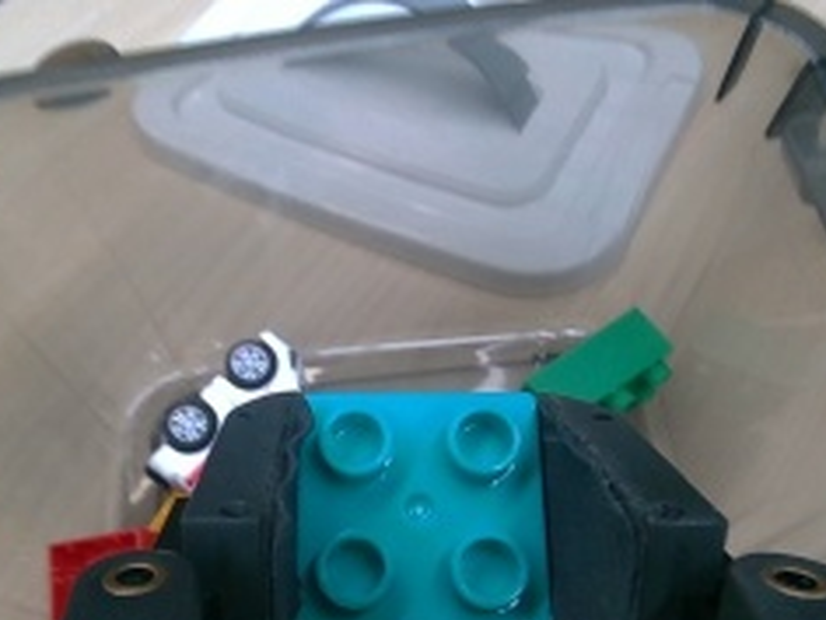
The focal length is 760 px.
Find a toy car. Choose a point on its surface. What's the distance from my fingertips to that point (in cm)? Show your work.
Where the fingertips would meet: pixel (417, 471), depth ≈ 11.4 cm
Toy car: pixel (264, 366), depth ≈ 25.0 cm
Ahead = object depth − fingertip depth = 25.0 − 11.4 = 13.6 cm
Right of the fingertips ≈ -3.9 cm
Down from the fingertips ≈ -2.5 cm
Distance = √(ahead² + right² + down²) = √(13.6² + (-3.9)² + (-2.5)²) = 14.4 cm
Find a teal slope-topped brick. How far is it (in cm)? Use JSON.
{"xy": [421, 565], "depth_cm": 9.9}
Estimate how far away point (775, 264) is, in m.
0.200
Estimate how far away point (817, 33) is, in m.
0.180
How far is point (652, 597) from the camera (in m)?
0.073
